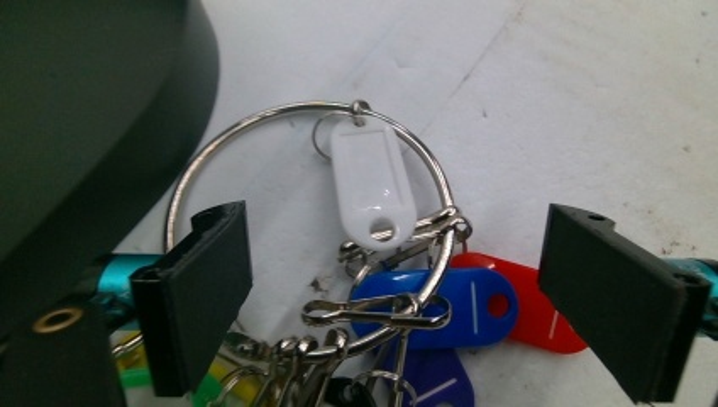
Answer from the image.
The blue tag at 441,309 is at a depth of 10.0 cm.
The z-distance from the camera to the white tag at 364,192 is 10.8 cm.
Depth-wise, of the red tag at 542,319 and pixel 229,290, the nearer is pixel 229,290.
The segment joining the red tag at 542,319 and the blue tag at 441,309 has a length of 3.2 cm.
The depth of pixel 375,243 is 10.0 cm.
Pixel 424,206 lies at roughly 12.4 cm from the camera.
